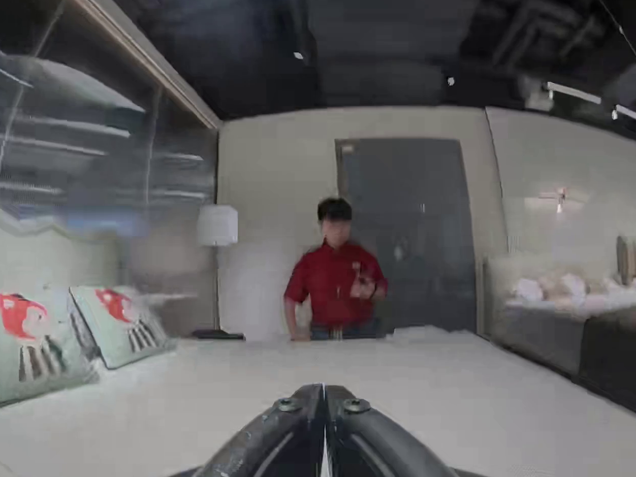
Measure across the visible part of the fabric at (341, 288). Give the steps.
Physical span ≈ 53.5 cm
Endpoints: (306, 253), (370, 318)
Span in the image = √((370 - 306)² + (318 - 253)²) = 91 px
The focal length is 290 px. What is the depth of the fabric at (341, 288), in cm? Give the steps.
Distance from the camera = focal length · physical span / span in the image = 290 · 53.5 / 91 = 170.5 cm
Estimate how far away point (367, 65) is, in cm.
230.5
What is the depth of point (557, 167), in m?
2.743
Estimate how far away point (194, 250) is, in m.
2.568
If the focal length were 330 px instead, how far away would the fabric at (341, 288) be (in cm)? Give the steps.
Distance from the camera = focal length · physical span / span in the image = 330 · 53.5 / 91 = 194.0 cm
